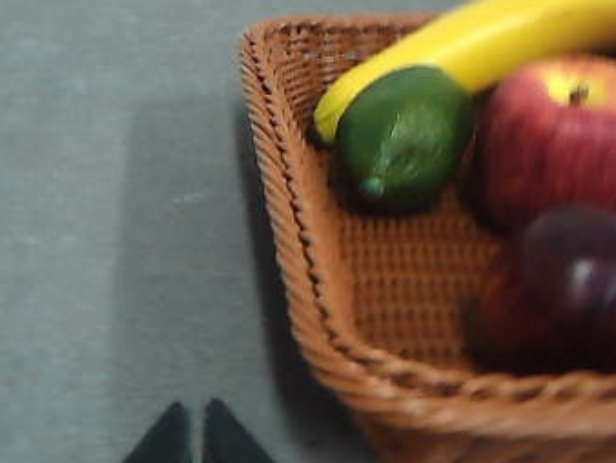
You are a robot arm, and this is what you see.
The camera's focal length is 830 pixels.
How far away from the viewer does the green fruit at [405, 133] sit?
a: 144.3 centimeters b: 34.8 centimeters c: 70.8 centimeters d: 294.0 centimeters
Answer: b
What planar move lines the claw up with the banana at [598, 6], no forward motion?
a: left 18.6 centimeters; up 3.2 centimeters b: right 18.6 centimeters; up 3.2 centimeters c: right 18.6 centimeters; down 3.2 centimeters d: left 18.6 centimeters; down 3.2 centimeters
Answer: b
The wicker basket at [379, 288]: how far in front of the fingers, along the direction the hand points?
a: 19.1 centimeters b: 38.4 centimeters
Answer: a
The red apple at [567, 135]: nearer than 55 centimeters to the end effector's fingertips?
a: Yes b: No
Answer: a
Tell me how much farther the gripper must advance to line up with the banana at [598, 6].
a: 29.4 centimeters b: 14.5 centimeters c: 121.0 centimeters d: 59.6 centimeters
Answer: a
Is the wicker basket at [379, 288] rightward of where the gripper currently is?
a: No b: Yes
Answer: b
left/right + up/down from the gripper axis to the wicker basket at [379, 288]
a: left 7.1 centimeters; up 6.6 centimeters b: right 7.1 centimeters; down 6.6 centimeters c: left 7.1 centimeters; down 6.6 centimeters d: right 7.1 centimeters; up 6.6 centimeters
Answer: b
